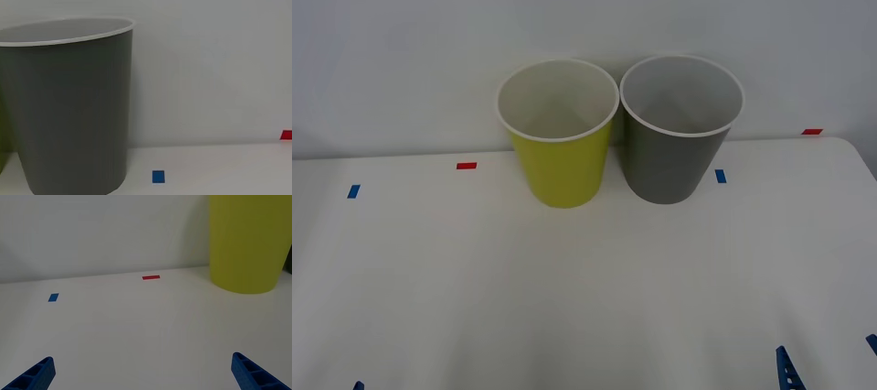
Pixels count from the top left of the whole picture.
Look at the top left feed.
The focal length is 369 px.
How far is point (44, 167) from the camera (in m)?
0.50
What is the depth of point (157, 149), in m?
0.66
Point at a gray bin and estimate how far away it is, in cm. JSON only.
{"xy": [66, 116], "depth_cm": 45.5}
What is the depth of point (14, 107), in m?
0.47
